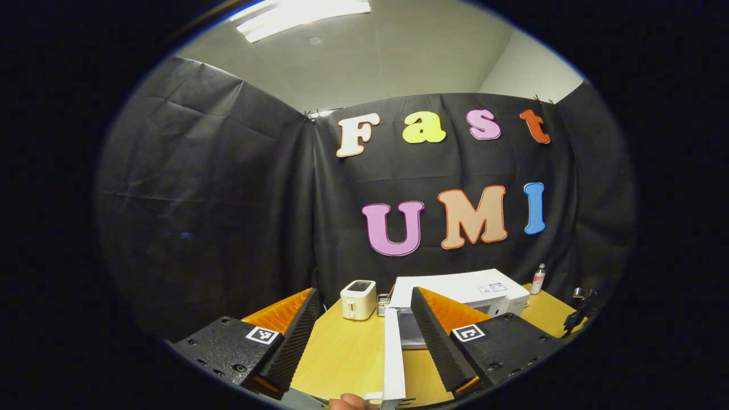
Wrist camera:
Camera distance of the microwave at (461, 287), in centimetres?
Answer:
Along the camera's viewing axis, the microwave at (461, 287) is 45.3 centimetres out.
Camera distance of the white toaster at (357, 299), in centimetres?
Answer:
Along the camera's viewing axis, the white toaster at (357, 299) is 63.1 centimetres out.
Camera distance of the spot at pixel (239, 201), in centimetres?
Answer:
Along the camera's viewing axis, the spot at pixel (239, 201) is 57.3 centimetres out.
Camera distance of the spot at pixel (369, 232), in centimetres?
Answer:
Along the camera's viewing axis, the spot at pixel (369, 232) is 91.1 centimetres out.
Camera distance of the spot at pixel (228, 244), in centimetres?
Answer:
Along the camera's viewing axis, the spot at pixel (228, 244) is 50.0 centimetres out.
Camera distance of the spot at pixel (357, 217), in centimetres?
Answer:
Along the camera's viewing axis, the spot at pixel (357, 217) is 94.3 centimetres out.
